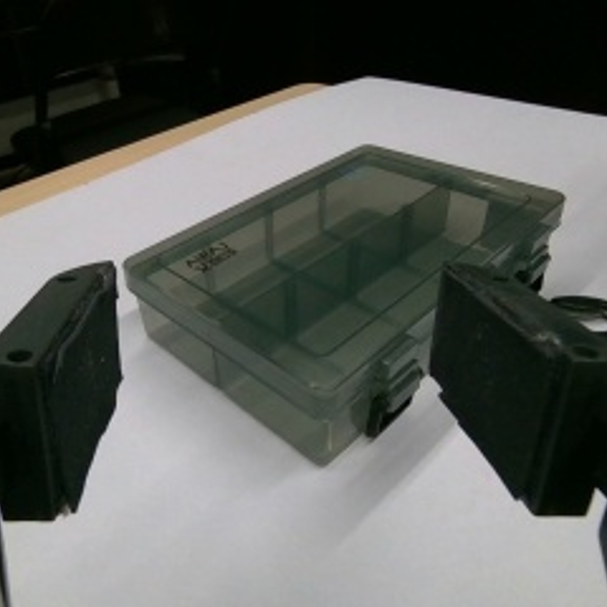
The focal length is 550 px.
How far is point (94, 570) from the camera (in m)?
0.20
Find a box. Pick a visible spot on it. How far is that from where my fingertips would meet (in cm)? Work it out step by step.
Where the fingertips would meet: at (291, 313), depth ≈ 11.2 cm
Box: at (284, 292), depth ≈ 25.9 cm
Ahead = object depth − fingertip depth = 25.9 − 11.2 = 14.7 cm
Right of the fingertips ≈ 1.0 cm
Down from the fingertips ≈ -0.7 cm
Distance = √(ahead² + right² + down²) = √(14.7² + 1.0² + (-0.7)²) = 14.8 cm
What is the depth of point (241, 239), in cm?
32.0
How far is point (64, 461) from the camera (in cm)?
7.6
